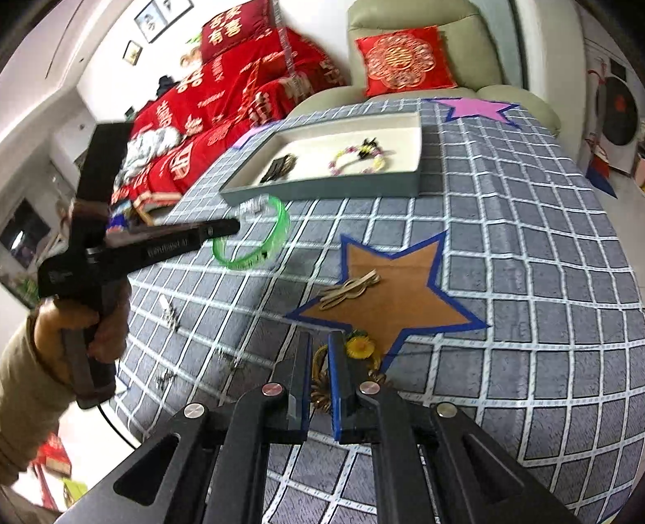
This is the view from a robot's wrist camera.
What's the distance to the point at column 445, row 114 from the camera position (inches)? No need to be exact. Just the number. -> 15
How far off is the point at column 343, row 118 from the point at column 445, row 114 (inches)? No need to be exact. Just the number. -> 8
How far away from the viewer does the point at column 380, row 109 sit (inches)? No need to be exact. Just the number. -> 19
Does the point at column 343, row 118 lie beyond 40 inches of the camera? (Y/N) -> N.
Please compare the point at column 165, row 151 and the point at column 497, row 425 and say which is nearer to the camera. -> point at column 497, row 425
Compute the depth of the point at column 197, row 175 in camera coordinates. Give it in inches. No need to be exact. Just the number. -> 55
